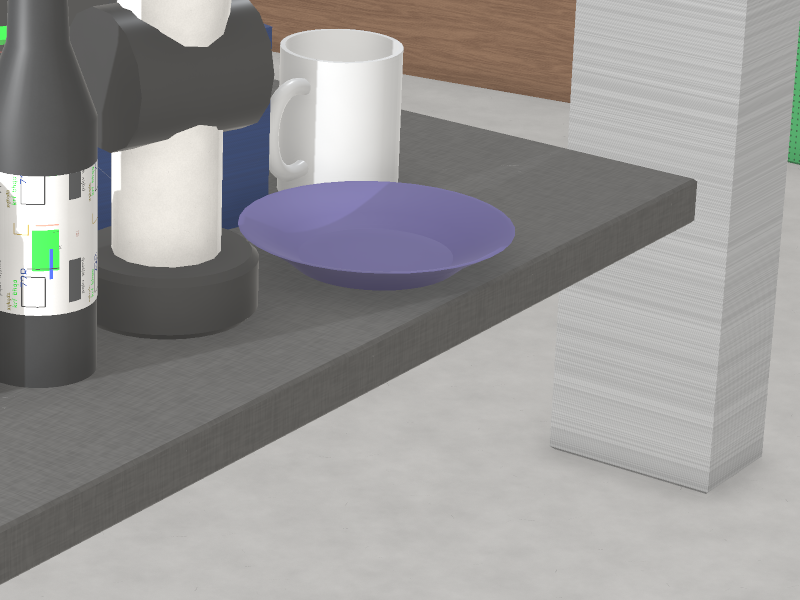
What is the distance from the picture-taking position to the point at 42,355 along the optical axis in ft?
5.176

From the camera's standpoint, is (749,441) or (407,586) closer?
(407,586)

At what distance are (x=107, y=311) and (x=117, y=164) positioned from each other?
79mm

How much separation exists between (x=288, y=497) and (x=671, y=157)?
0.533 meters

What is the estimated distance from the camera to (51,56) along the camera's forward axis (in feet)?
5.039

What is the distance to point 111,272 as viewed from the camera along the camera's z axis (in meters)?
1.648

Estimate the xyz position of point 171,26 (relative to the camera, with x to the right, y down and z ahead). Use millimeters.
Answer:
(-120, -143, 1606)

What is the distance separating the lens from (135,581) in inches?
118.64

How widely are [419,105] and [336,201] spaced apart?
270.5 centimetres

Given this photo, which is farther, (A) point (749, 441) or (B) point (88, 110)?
(A) point (749, 441)

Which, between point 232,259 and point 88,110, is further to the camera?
point 232,259

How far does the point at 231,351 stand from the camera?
1.641 m

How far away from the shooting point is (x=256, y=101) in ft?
5.401

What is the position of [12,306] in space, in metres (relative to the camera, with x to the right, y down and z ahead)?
(-0.198, 0.003, 1.569)

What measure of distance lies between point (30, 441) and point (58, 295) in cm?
8.8

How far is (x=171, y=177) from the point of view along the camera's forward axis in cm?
164.0

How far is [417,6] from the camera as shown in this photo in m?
4.627

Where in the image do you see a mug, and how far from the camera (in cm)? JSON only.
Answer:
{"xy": [336, 108], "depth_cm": 184.4}
